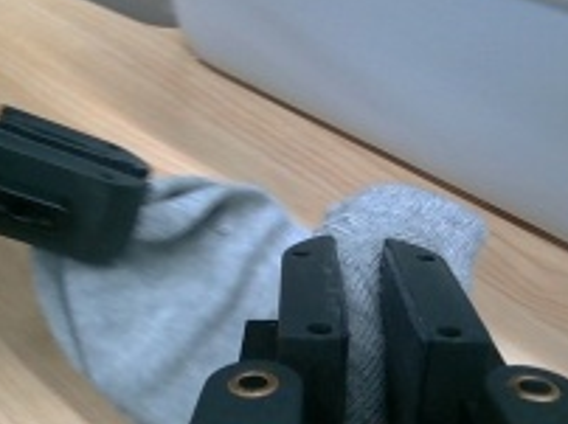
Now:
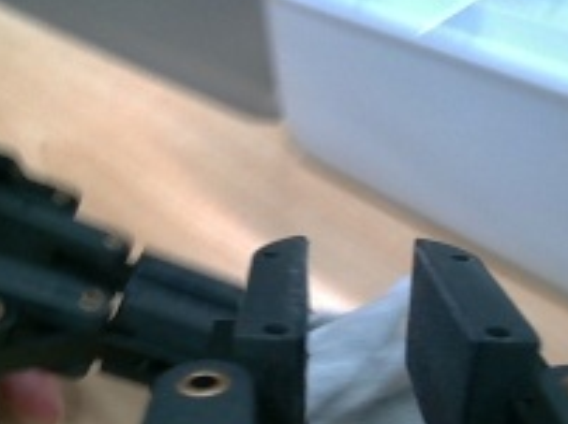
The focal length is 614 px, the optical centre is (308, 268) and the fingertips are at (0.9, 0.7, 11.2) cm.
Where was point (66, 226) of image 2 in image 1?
out of view
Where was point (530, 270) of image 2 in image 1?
[433, 176]
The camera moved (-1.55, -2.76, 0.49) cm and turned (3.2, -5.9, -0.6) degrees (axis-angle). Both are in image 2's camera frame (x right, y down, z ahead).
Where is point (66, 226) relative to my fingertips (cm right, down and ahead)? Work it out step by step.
Same point in image 1: out of view, so can't triangulate
Depth ≈ 15.2 cm
Right of the camera = (x − centre x) × depth / focal length = (66 − 308) × 15.2 / 614 = -6.0 cm
Down from the camera = (y − centre y) × depth / focal length = (226 − 268) × 15.2 / 614 = -1.0 cm
From the fingertips = (right, down, depth) − fingertips = (-6.0, -1.0, 15.2) − (0.9, 0.7, 11.2) = (-6.9, -1.7, 4.0) cm
Between the fingers? no
